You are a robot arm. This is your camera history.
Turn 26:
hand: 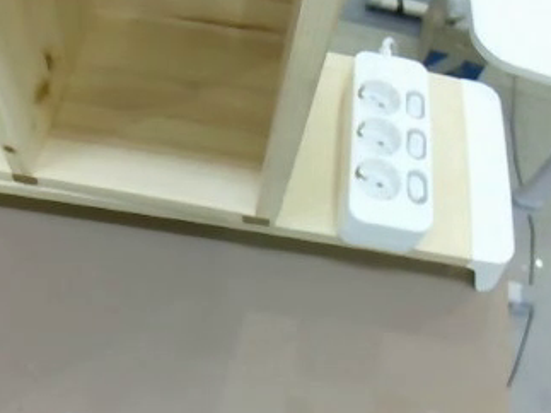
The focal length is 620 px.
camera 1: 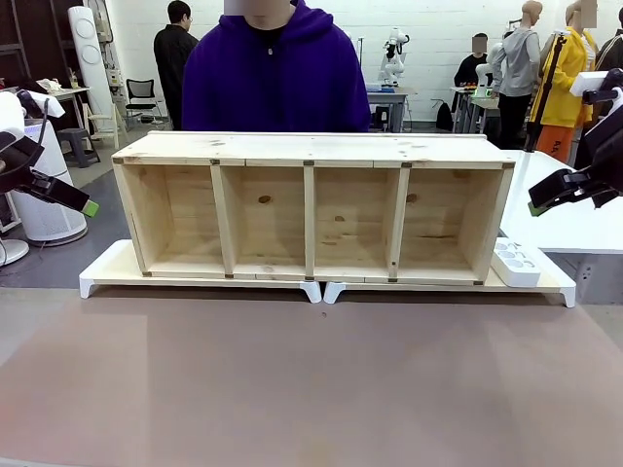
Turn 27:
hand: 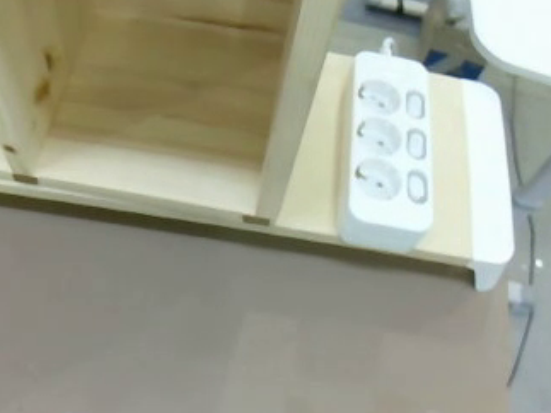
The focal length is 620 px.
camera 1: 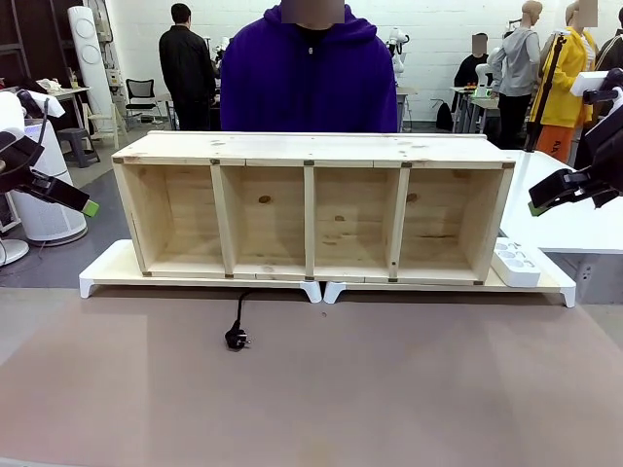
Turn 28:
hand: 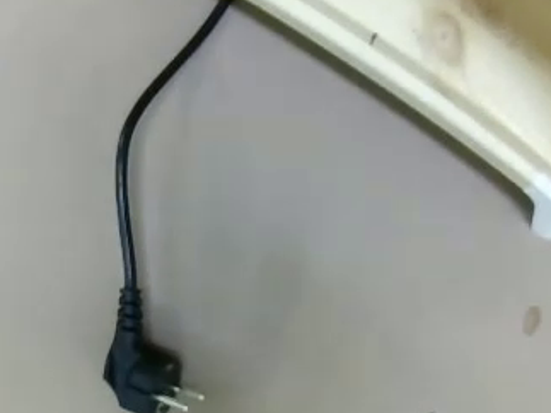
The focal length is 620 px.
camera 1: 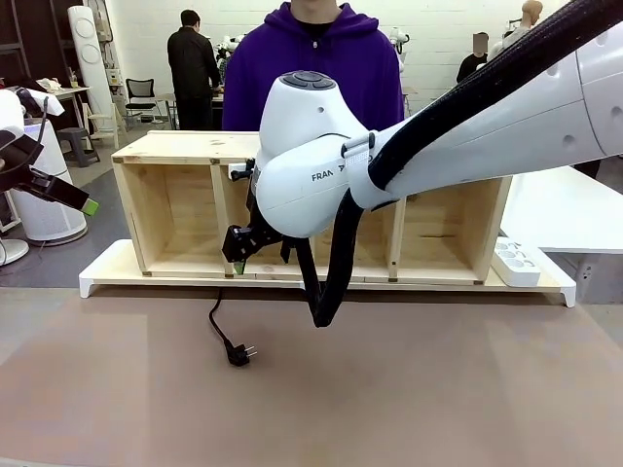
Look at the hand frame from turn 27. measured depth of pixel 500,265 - 51 cm
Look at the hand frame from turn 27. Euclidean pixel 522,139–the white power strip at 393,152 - 150 cm
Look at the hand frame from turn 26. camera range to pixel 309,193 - 51 cm
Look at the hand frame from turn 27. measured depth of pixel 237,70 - 54 cm
